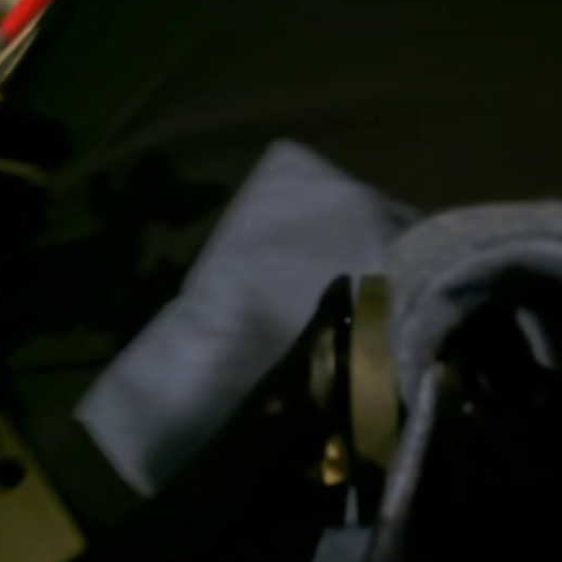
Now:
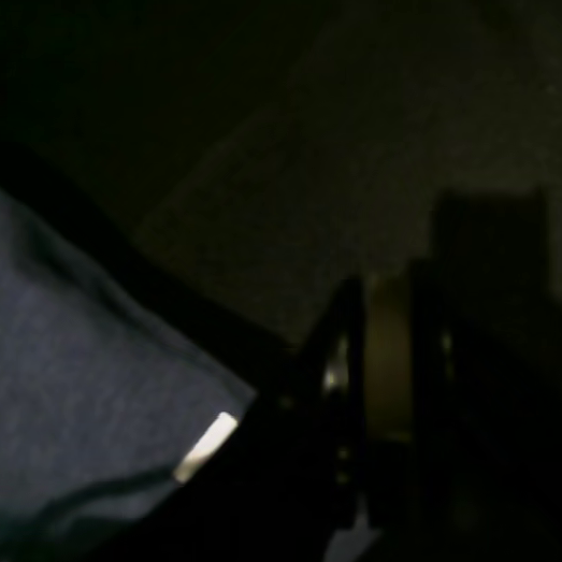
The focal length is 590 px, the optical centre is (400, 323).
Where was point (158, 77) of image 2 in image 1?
[377, 72]
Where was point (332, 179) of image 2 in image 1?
[491, 105]
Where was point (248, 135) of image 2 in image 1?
[434, 91]
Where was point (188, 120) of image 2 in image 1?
[396, 91]
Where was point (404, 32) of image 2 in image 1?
[536, 6]
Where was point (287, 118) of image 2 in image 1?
[459, 75]
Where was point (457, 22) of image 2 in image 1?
out of view
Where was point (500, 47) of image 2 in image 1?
out of view
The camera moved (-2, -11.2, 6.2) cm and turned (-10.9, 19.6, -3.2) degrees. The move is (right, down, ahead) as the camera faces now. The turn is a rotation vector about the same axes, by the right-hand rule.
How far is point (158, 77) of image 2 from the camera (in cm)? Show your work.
In image 1: (377, 72)
Lens distortion: small
Corrected for the turn = (377, 72) rotated by (10.9, -19.6, 3.2) degrees = (169, -109)
Disparity in y = -109 - 77 = -186 px
Pixels from centre = -109 - 323 = -432 px
Depth = (focal length × move down - pixels from centre × move ahead) / disparity = (590 × (-11.2) - (-432) × 6.2) / (-186) = (-6608 - (-2678.4)) / (-186) = -3929.6 / (-186) = 21.1 cm
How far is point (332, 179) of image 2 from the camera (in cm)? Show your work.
In image 1: (491, 105)
Lens distortion: small
Corrected for the turn = (491, 105) rotated by (10.9, -19.6, 3.2) degrees = (302, -35)
Disparity in y = -35 - 179 = -214 px
Pixels from centre = -35 - 323 = -358 px
Depth = (focal length × move down - pixels from centre × move ahead) / disparity = (590 × (-11.2) - (-358) × 6.2) / (-214) = (-6608 - (-2219.6)) / (-214) = -4388.4 / (-214) = 20.5 cm
